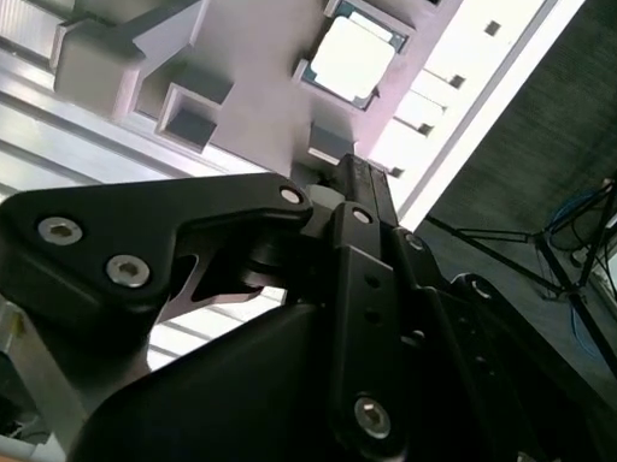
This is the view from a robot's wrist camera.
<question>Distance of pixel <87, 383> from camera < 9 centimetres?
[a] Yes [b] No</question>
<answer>a</answer>
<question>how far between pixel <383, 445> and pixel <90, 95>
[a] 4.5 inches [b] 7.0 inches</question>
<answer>b</answer>
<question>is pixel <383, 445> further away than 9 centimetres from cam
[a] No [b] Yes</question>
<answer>a</answer>
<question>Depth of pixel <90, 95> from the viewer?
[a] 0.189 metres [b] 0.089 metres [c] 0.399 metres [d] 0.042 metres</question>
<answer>a</answer>
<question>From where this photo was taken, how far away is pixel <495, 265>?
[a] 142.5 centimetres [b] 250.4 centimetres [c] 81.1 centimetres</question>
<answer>a</answer>
